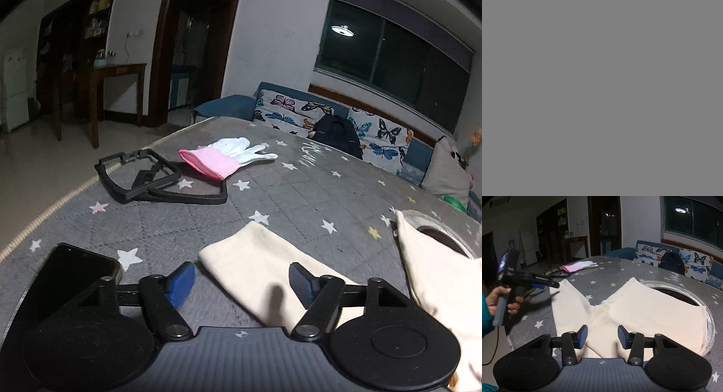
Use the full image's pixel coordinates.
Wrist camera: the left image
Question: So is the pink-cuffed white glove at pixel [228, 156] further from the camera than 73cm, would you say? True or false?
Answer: False

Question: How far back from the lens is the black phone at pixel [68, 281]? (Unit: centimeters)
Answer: Roughly 12.6cm

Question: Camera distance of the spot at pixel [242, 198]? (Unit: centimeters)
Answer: Roughly 27.5cm

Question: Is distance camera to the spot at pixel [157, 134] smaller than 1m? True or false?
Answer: False

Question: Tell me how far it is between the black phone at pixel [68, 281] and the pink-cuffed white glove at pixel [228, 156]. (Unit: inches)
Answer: Roughly 10.2in

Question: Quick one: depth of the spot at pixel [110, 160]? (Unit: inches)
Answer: Roughly 11.0in

